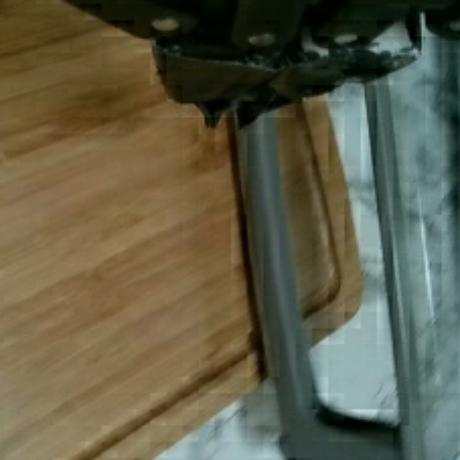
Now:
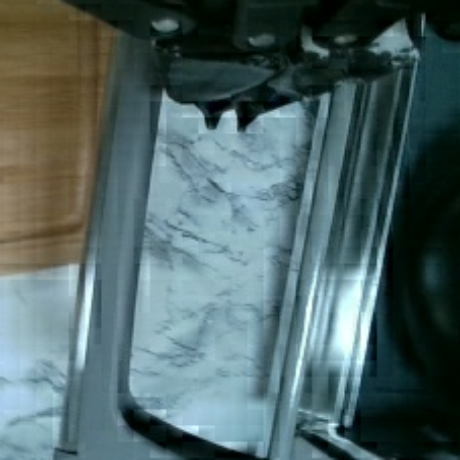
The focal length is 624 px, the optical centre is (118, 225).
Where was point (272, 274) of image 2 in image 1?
out of view
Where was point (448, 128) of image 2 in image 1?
out of view
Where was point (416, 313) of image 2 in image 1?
out of view
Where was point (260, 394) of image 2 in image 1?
out of view
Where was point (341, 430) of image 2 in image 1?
out of view
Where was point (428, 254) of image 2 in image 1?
out of view
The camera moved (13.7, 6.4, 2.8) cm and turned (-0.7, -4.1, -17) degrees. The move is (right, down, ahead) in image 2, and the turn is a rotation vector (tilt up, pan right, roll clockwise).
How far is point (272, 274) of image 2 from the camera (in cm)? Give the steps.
Match in image 1: out of view, so can't triangulate
Estimated depth ≈ 34.1 cm
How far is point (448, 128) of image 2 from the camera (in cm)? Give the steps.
Match in image 1: out of view, so can't triangulate
Estimated depth ≈ 33.4 cm
